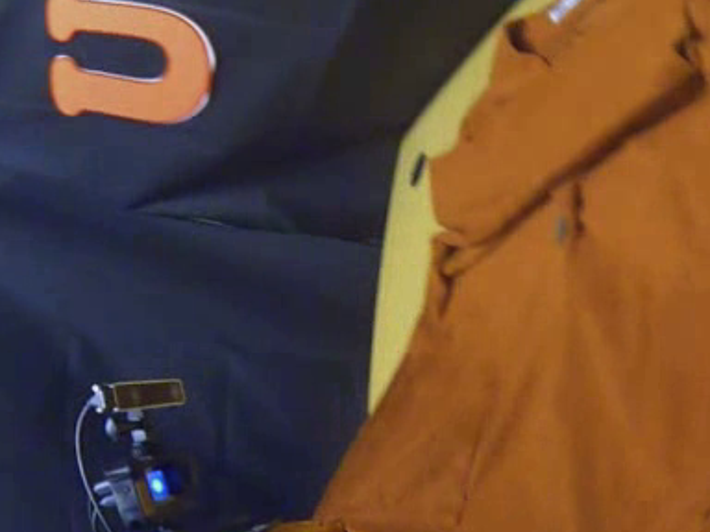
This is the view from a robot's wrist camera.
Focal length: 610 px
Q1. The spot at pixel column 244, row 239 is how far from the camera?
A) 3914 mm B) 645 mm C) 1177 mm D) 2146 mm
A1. C) 1177 mm

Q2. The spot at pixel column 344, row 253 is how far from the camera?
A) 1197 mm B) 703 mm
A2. A) 1197 mm

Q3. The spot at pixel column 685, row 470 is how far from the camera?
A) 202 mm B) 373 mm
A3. A) 202 mm

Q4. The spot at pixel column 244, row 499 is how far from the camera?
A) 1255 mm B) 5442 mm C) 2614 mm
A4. A) 1255 mm

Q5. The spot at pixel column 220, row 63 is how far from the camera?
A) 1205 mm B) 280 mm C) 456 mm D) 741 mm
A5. D) 741 mm

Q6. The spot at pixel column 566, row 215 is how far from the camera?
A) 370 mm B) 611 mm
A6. A) 370 mm

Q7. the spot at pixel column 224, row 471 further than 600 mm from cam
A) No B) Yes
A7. B) Yes

